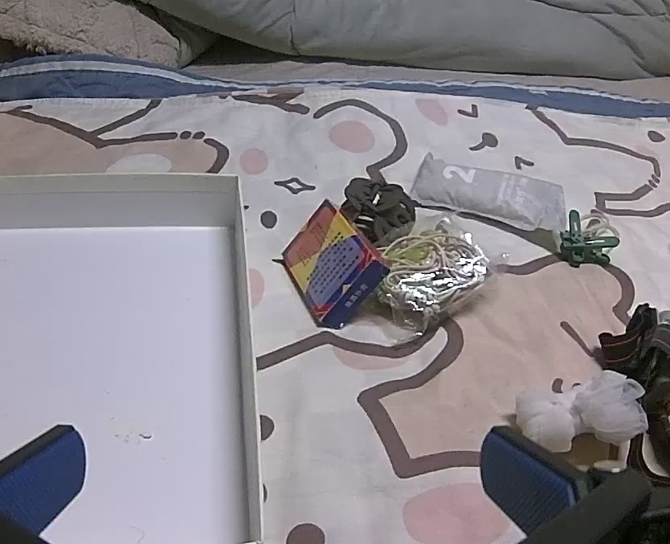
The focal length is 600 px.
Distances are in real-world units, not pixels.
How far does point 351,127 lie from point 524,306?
27.2cm

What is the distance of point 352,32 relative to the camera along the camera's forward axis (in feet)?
2.53

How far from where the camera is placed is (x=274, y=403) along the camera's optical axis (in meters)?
0.37

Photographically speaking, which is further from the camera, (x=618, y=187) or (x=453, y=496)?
(x=618, y=187)

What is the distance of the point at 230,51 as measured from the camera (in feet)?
2.70

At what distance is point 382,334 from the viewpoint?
0.42 m

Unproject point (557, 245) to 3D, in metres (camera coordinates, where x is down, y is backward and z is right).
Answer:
(-0.024, -0.509, 0.199)

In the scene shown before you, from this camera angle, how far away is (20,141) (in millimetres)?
562

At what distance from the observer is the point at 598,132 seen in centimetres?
65.3

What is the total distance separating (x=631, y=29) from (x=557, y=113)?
32.7cm

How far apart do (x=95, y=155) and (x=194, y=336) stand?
27.2 centimetres

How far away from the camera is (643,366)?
370mm

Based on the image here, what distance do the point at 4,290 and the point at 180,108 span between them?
30.2 cm

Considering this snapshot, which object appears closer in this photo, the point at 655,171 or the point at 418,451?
the point at 418,451

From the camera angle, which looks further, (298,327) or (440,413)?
(298,327)

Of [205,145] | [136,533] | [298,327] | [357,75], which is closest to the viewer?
[136,533]

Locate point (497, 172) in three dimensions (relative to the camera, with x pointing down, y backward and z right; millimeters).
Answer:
(-93, -544, 153)

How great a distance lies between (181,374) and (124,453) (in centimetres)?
7.1

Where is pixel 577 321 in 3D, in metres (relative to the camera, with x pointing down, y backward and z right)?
(0.037, -0.437, 0.188)

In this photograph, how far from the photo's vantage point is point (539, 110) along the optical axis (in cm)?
65.6

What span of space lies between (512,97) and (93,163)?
49.9 centimetres

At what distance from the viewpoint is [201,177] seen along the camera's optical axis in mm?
475

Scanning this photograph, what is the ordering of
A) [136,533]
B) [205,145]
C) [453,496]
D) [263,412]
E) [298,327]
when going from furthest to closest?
[205,145] → [298,327] → [263,412] → [453,496] → [136,533]
